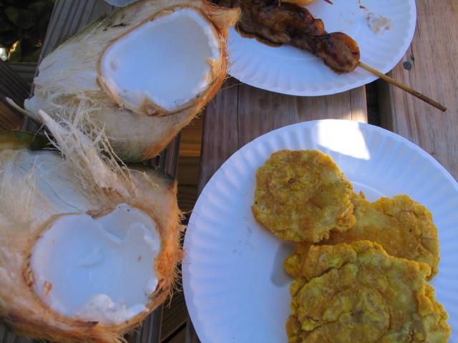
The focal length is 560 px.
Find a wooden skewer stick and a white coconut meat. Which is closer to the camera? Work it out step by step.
Wooden skewer stick: pixel (403, 86), depth ≈ 51.8 cm
White coconut meat: pixel (98, 265), depth ≈ 38.0 cm
Depths: 38.0 < 51.8
Closer to the camera: white coconut meat
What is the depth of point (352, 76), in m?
0.523
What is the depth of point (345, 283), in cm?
41.7
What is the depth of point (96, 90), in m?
0.398
